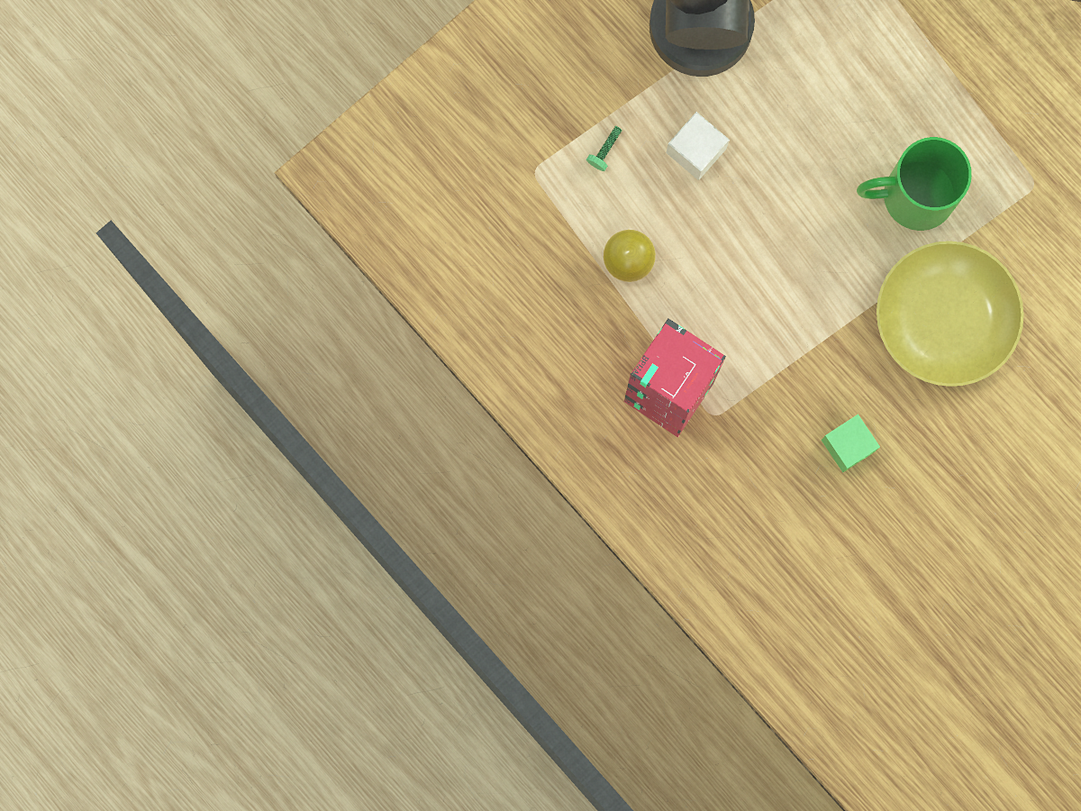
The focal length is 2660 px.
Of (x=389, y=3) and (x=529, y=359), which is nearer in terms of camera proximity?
(x=529, y=359)

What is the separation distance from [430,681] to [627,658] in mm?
266

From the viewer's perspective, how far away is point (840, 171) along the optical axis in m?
2.925

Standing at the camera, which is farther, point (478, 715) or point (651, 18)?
point (478, 715)

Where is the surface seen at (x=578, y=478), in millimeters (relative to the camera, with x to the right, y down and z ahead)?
(41, 79, 2879)

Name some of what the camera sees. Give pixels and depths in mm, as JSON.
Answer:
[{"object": "cube", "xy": [697, 146], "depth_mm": 2880}, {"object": "bolt", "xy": [604, 150], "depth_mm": 2911}]

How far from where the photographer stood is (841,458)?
2.840 metres

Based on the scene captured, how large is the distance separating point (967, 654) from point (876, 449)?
0.242 m

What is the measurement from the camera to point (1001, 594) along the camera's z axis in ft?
9.393

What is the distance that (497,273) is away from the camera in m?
2.909

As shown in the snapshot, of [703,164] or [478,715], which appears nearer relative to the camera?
[703,164]

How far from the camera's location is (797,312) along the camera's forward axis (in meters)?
2.904

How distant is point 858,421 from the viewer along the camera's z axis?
112.01 inches

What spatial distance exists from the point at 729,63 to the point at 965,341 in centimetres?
39.8

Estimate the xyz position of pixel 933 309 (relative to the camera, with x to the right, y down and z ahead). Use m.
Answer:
(0.428, -0.105, 2.900)

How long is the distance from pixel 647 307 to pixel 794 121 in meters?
0.265

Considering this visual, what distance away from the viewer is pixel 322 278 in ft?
11.911

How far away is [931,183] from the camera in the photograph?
291.9 centimetres
